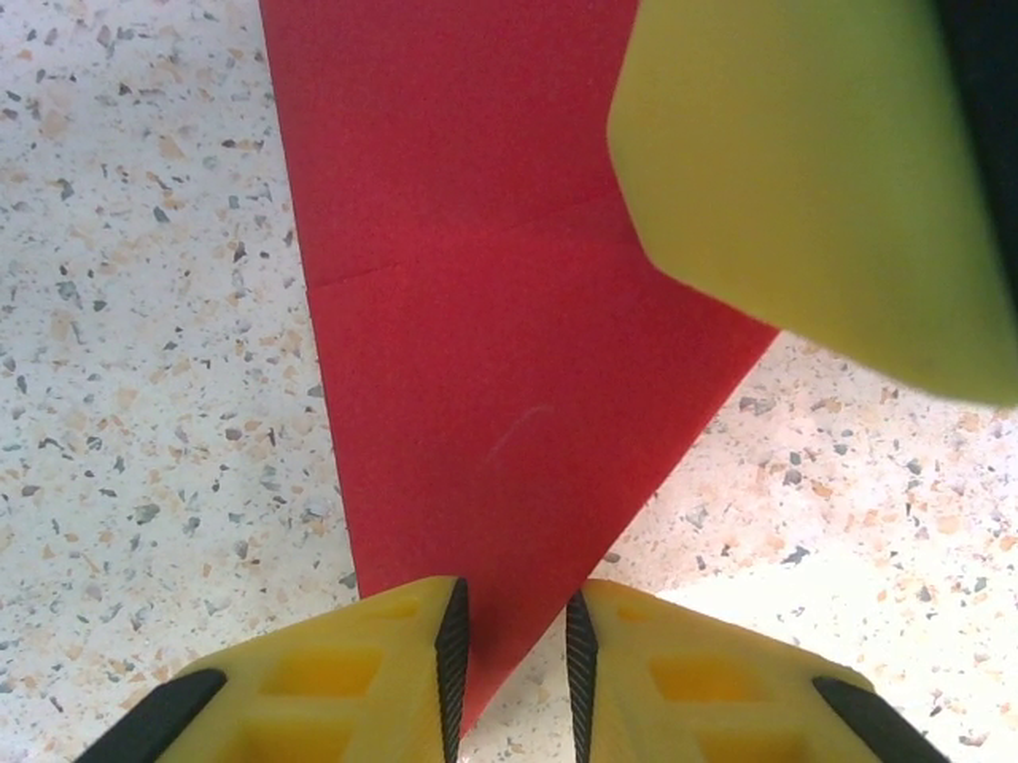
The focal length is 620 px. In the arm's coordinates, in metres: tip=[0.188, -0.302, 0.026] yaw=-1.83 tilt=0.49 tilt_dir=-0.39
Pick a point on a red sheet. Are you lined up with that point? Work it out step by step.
Red sheet: pixel (520, 377)
Going straight down, the gripper lands at: (511, 577)
Error right in the image ≈ 0.001 m
Error up in the image ≈ 0.035 m
Image right, in the arm's axes = (cos(yaw), sin(yaw)) = (cos(-1.83), sin(-1.83)) = (-0.256, -0.967)
Image up, in the arm's axes = (-sin(yaw), cos(yaw)) = (0.967, -0.256)
Move = error right × image right + error up × image up = 0.001 × (-0.256, -0.967) + 0.035 × (0.967, -0.256) = (0.034, -0.010) m
Goal = tip + move = (0.188, -0.302) + (0.034, -0.010) = (0.222, -0.312) m
Distance to move = √(0.034² + (-0.010)²) = 0.035 m
Lined up (within 0.02 m)? 0.035 ≥ 0.02, so no
